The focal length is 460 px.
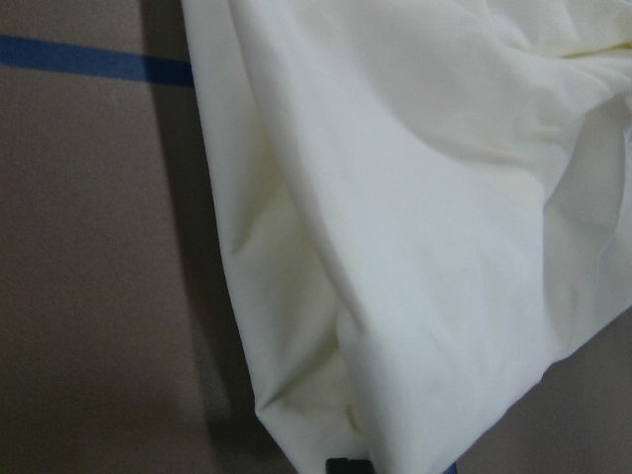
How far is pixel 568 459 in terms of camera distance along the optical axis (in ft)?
0.93

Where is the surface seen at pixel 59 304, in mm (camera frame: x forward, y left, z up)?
(135, 76, -19)

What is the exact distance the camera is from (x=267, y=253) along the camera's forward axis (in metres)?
0.17

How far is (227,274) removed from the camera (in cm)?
16.6

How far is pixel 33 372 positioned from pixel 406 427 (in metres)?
0.12

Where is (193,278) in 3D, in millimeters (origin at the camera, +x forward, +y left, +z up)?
(160, 43, -14)

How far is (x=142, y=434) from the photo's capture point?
14.3cm

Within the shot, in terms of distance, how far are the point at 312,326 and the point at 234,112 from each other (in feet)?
0.29

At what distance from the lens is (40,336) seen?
131 mm

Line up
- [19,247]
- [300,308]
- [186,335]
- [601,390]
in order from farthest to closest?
[601,390] > [300,308] > [186,335] > [19,247]

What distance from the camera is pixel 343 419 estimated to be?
17.0 cm

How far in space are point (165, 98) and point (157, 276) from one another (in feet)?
0.21

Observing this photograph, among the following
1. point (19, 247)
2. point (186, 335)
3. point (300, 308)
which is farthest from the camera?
point (300, 308)

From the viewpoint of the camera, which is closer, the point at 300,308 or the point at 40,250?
the point at 40,250

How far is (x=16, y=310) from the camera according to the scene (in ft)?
0.42

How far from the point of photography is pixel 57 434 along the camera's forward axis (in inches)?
5.14

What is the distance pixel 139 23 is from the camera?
0.532ft

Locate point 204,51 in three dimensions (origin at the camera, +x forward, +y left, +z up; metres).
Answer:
(0.170, 0.041, 0.070)

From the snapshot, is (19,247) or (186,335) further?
(186,335)

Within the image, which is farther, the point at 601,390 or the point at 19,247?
the point at 601,390

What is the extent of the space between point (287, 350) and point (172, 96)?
10.2 centimetres
